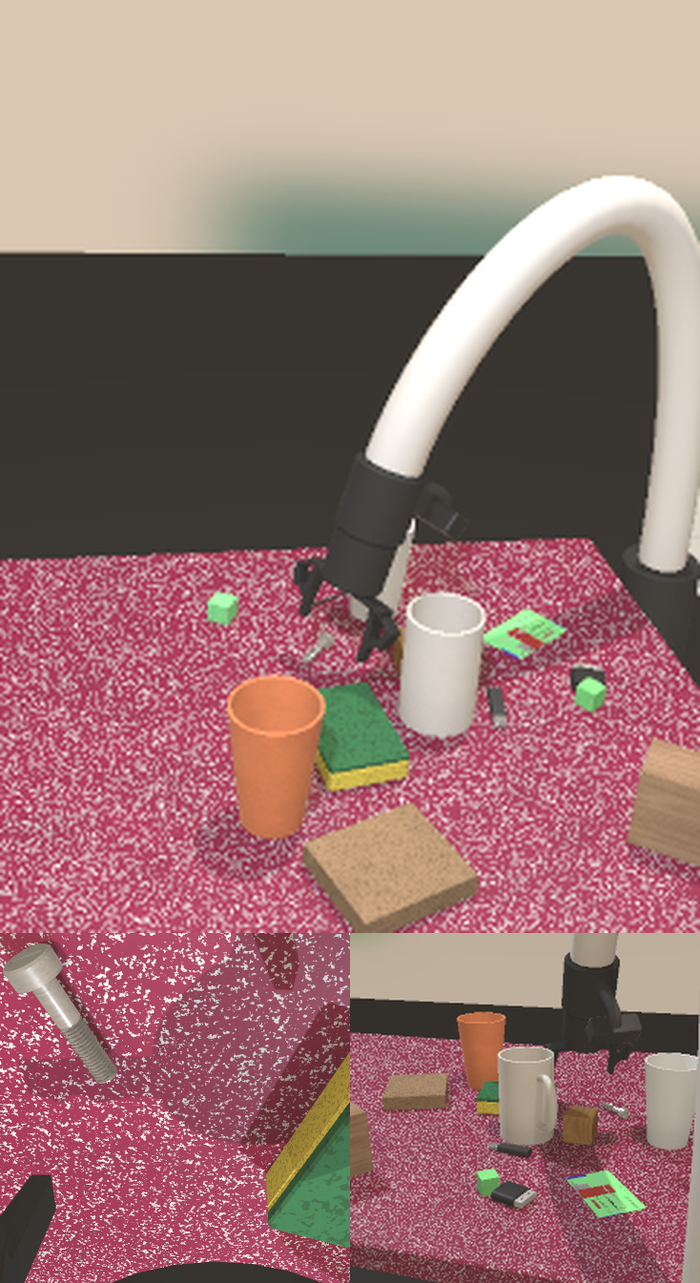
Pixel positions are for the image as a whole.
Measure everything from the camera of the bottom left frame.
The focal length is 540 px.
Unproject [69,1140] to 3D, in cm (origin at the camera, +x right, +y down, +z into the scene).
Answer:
(-4.1, 1.3, 21.5)

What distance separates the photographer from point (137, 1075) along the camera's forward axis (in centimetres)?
18.8

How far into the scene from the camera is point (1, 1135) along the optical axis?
0.710 feet

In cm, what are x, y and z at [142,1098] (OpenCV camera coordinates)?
(-1.2, -0.4, 19.5)

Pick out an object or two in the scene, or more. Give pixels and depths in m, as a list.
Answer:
- bolt (41,980): 0.149 m

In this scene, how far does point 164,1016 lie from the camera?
17.0 cm

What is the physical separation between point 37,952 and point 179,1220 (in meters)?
0.14

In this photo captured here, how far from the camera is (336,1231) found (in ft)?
0.65

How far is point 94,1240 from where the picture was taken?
262mm

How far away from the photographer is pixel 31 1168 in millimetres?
229

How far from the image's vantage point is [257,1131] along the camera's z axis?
0.661 ft

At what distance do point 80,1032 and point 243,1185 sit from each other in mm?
99

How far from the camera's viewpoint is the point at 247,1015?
16.7 cm
